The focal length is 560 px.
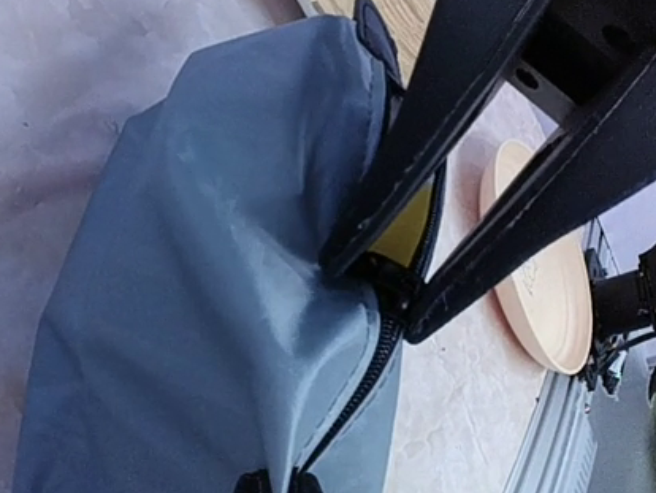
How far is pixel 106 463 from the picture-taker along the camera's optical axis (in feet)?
0.373

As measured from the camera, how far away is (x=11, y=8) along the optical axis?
174mm

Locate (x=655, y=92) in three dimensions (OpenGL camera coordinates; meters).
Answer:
(0.059, 0.026, -0.086)

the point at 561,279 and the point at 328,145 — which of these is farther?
the point at 561,279

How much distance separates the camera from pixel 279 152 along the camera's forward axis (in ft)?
0.386

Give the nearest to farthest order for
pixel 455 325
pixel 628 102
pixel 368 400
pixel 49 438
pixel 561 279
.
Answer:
pixel 628 102 < pixel 368 400 < pixel 49 438 < pixel 455 325 < pixel 561 279

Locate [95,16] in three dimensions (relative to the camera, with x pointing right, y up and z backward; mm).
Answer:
(-94, 95, -203)

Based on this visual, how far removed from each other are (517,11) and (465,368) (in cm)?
27.9

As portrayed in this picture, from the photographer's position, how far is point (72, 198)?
6.93 inches

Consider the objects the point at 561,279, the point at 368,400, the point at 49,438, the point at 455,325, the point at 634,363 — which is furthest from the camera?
the point at 634,363

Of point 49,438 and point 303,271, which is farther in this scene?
point 49,438

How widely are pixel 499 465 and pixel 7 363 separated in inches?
12.21

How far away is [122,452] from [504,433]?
0.309 metres

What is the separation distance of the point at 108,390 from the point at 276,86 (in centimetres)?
7.9

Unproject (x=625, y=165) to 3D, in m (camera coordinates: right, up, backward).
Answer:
(0.054, 0.014, -0.091)

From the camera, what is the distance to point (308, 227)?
11.3cm

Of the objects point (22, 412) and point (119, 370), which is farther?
point (22, 412)

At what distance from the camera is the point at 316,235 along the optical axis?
0.113 m

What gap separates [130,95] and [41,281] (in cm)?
8.6

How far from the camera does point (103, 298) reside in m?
0.117

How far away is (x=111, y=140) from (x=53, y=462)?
11.8 cm

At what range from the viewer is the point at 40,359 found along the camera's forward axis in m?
0.146

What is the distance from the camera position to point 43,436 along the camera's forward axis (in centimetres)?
13.2
